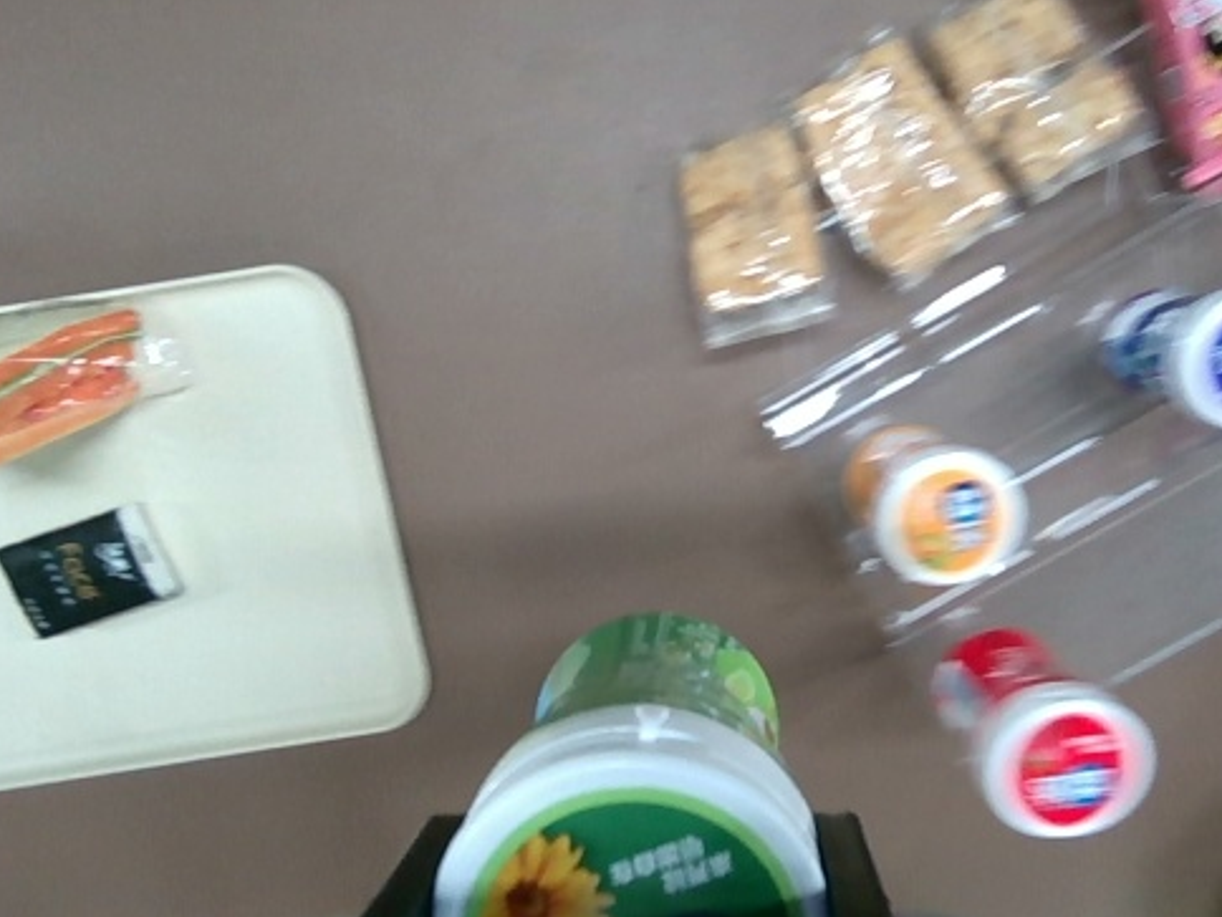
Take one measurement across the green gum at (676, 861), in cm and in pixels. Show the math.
Real span ≈ 5.0 cm
Endpoints: (435, 913), (813, 833)
Span in the image = sqrt((813 - 435)^2 + (913 - 833)^2) = 386 px
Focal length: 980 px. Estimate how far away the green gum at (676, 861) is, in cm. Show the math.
Depth = focal length * real span / span in the image = 980 * 5.0 / 386 = 12.7 cm
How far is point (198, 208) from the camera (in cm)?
50.7
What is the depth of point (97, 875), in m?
0.588
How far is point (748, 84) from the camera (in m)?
0.504
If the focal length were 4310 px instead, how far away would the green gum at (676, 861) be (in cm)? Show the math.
Depth = focal length * real span / span in the image = 4310 * 5.0 / 386 = 55.8 cm
